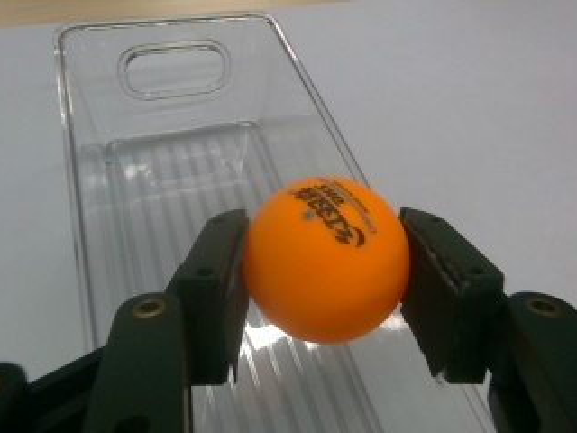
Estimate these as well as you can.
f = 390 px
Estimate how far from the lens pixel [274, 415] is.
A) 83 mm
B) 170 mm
B
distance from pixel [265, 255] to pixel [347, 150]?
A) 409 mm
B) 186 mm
B
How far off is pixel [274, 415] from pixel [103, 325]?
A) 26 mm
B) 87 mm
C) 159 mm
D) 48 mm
B
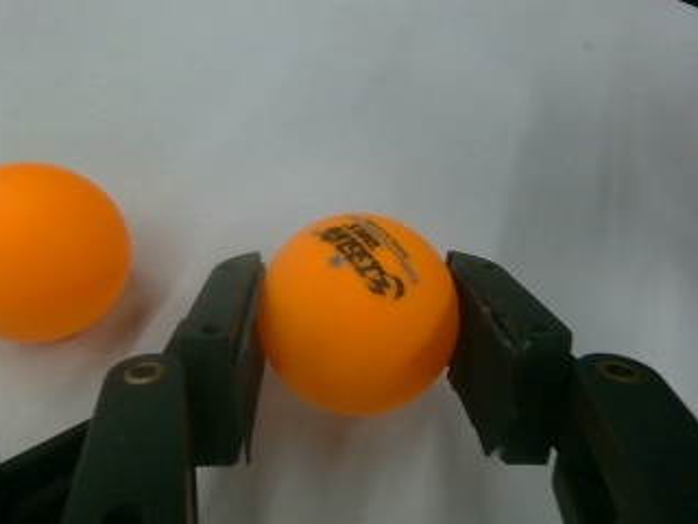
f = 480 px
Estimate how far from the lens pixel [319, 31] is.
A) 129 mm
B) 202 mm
B
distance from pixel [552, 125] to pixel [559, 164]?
22 mm
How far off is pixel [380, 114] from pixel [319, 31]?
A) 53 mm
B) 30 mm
A
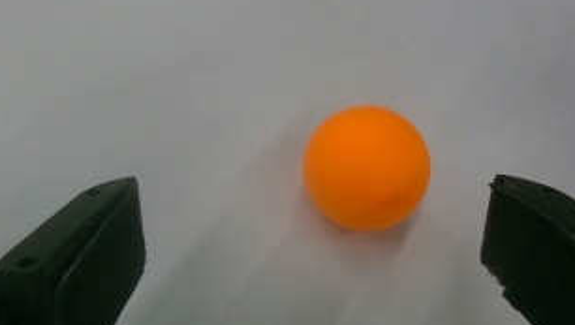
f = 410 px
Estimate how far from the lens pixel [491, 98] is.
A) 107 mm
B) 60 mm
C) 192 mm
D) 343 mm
C
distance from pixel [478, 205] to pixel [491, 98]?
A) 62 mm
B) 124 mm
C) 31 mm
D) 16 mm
A
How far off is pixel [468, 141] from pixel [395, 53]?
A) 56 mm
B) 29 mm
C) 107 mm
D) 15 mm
A
